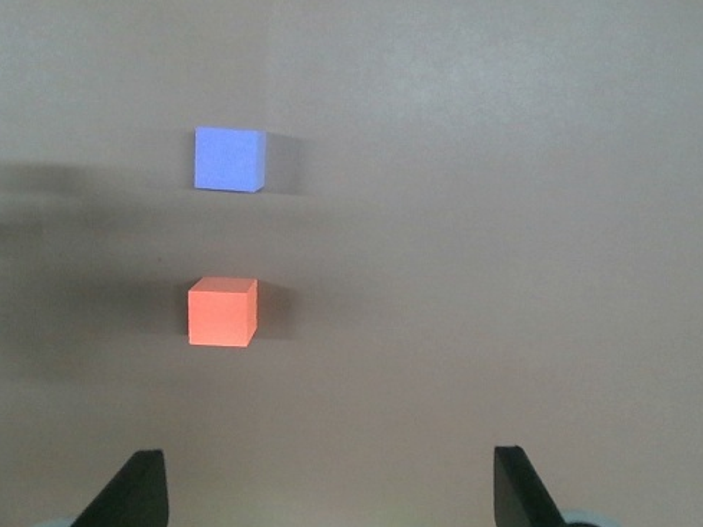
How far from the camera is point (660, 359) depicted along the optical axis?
2.132ft

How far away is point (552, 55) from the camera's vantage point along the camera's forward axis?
57.1cm

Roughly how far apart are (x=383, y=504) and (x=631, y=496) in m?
0.316

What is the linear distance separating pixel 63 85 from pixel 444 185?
1.381 ft

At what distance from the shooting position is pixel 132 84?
589 mm

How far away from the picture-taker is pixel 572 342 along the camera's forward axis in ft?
2.123

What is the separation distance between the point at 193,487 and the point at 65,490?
162mm

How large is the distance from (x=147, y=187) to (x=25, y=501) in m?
0.442

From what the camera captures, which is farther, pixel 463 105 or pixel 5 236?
pixel 5 236

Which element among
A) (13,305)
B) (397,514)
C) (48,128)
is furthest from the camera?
(397,514)

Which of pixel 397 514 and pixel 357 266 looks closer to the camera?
pixel 357 266

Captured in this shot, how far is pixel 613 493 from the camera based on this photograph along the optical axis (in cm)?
69.5

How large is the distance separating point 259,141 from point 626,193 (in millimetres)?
400

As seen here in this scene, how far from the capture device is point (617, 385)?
0.659 metres

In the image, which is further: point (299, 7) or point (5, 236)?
point (5, 236)

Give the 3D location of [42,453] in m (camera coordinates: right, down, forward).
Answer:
(-0.382, 0.235, 0.698)

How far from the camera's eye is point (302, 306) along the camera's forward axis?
645 millimetres

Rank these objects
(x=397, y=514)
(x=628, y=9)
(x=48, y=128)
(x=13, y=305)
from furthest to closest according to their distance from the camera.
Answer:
(x=397, y=514) > (x=13, y=305) > (x=48, y=128) > (x=628, y=9)

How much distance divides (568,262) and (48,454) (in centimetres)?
67.1

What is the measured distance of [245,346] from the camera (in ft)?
2.161

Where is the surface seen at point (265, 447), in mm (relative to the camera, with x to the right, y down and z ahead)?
(-106, 226, 690)

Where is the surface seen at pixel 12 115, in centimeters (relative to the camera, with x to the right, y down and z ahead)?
(-36.4, -15.9, 60.0)

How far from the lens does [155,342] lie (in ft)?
2.163
